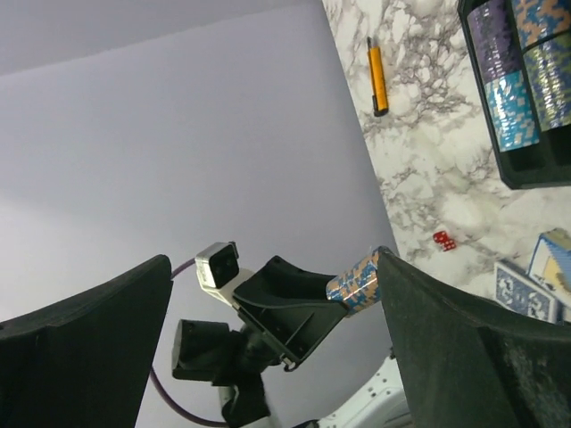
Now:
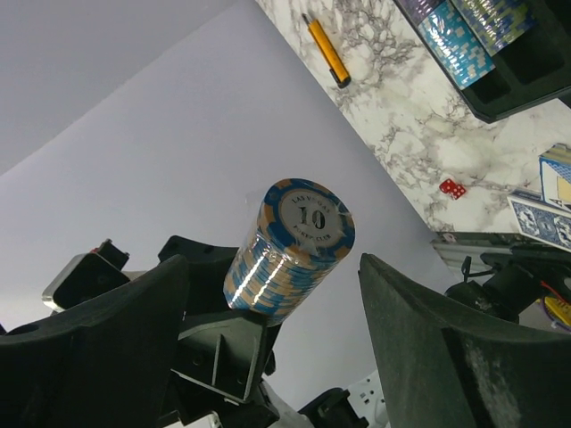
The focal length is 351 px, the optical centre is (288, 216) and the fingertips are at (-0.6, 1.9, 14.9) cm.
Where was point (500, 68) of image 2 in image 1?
[543, 144]
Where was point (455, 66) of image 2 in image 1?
[504, 129]
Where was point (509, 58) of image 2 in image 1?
[554, 138]
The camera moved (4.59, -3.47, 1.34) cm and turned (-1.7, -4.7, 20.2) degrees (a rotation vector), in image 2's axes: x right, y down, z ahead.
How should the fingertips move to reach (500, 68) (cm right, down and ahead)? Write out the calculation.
Same point in image 1: (543, 144)
Lens distortion: small
With the camera's turn undone = (543, 144) rotated by (1.7, 4.7, -20.2) degrees = (546, 33)
Parallax in x = 546 - 500 = 46 px
Pixels from centre = 546 - 288 = 258 px
Depth = (focal length * move right - pixels from centre * move ahead) / parallax = (351 * 4.59 - 258 * 1.34) / 46 = (1611.09 - 345.72) / 46 = 1265.37 / 46 = 27.5 cm
Right of the camera ≈ 17.0 cm
Down from the camera ≈ -11.8 cm
From the fingertips = (right, down, depth) - fingertips = (17.0, -11.8, 27.5) - (-0.6, 1.9, 14.9) = (17.6, -13.7, 12.6) cm
Is that point where the fingertips would close? no
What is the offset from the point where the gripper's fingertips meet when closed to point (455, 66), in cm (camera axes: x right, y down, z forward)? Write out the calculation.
Same point in image 1: (504, 129)
Lens distortion: small
With the camera's turn undone = (504, 129) rotated by (1.7, 4.7, -20.2) degrees = (499, 34)
Parallax in x = 499 - 455 = 44 px
Pixels from centre = 499 - 288 = 211 px
Depth = (focal length * move right - pixels from centre * move ahead) / parallax = (351 * 4.59 - 211 * 1.34) / 44 = (1611.09 - 282.74) / 44 = 1328.35 / 44 = 30.2 cm
Right of the camera ≈ 14.6 cm
Down from the camera ≈ -13.1 cm
From the fingertips = (right, down, depth) - fingertips = (14.6, -13.1, 30.2) - (-0.6, 1.9, 14.9) = (15.2, -15.0, 15.3) cm
Is that point where the fingertips would close? no
